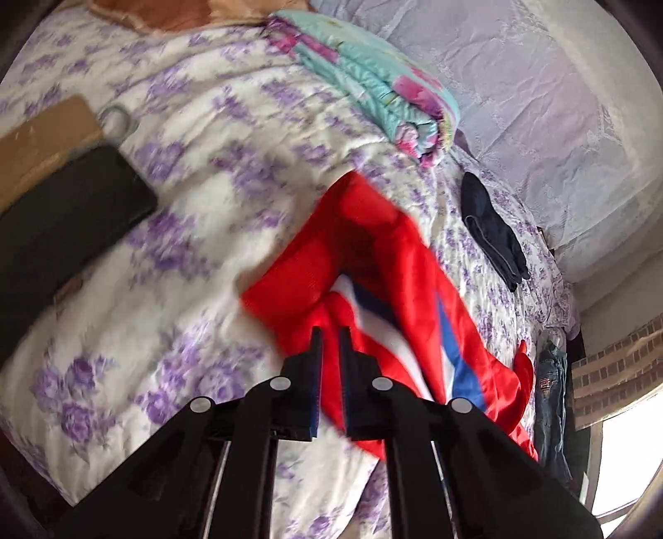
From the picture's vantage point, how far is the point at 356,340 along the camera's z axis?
0.164 meters

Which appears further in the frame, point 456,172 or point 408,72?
point 456,172

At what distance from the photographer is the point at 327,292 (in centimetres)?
16.9

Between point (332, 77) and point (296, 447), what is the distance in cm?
50.5

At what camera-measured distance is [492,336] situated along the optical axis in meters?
0.358

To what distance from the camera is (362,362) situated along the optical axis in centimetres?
9.2

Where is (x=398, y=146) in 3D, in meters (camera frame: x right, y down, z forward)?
(0.119, -0.214, 0.390)

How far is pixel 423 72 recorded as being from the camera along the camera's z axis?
480 mm

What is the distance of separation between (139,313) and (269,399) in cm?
8.4

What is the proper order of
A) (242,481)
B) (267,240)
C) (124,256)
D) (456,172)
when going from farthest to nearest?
(456,172), (267,240), (124,256), (242,481)

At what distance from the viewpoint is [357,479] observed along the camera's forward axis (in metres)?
0.128

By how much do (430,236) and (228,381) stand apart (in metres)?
0.314

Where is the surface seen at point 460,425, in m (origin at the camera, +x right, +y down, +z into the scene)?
(0.038, 0.044, 0.056)

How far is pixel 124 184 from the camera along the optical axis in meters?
0.118

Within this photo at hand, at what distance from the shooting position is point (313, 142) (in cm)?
25.9

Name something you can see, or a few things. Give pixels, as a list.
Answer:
- black case [71, 216]

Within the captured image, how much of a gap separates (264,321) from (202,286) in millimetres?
42

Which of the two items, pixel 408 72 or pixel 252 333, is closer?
pixel 252 333
